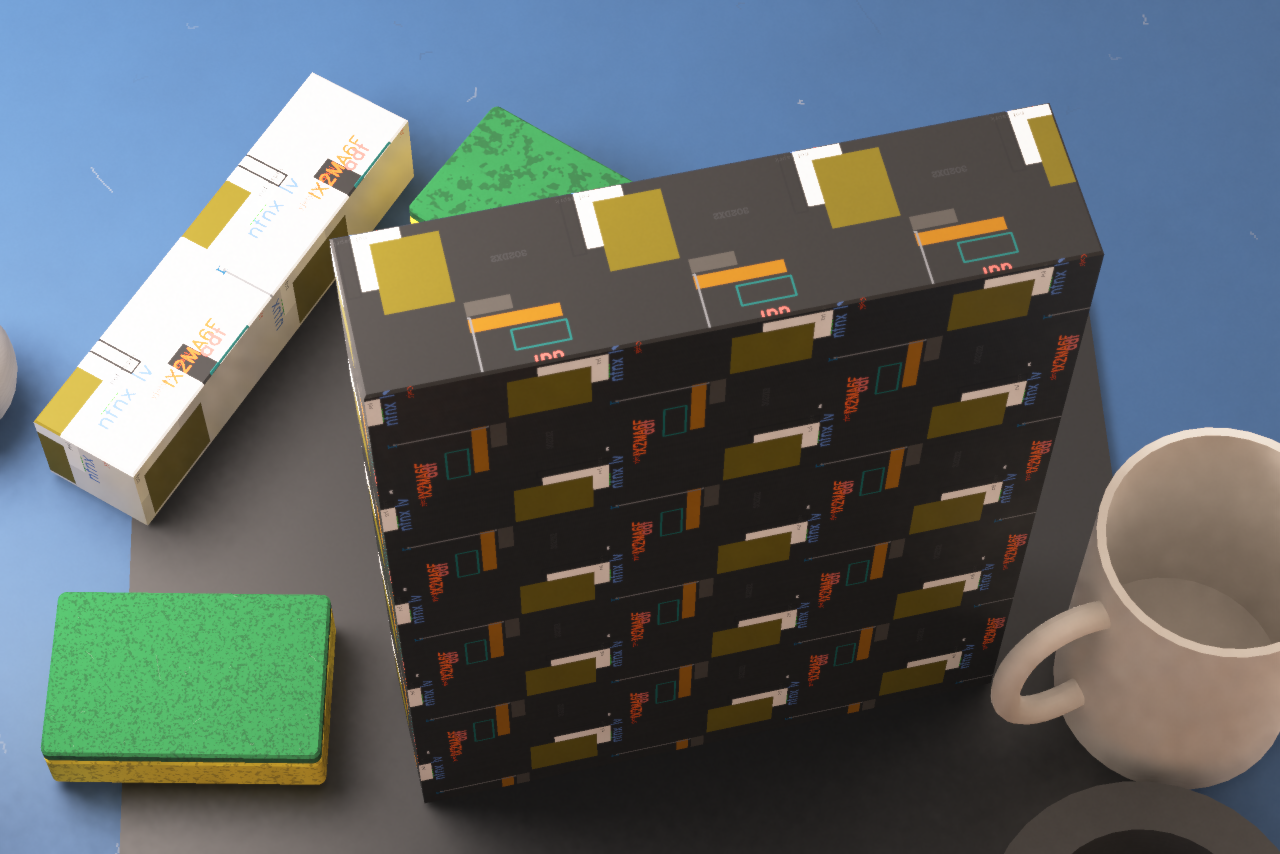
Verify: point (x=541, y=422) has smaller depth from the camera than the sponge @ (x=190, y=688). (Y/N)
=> Y.
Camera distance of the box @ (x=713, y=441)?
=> Approximately 86.8cm.
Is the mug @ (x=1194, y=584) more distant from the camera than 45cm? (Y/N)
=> Y.
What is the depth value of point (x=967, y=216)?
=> Somewhere near 83.0cm.
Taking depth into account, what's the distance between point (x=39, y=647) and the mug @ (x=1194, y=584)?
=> Estimated: 42.1cm.
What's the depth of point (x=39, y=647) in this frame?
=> Point (x=39, y=647) sits about 108.5cm away.
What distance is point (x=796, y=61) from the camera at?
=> Roughly 121.4cm from the viewpoint.
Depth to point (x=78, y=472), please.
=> Approximately 110.0cm.
